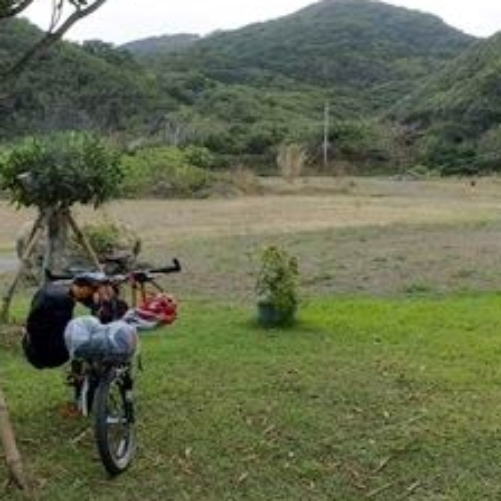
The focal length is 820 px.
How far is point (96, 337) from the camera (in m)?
3.908
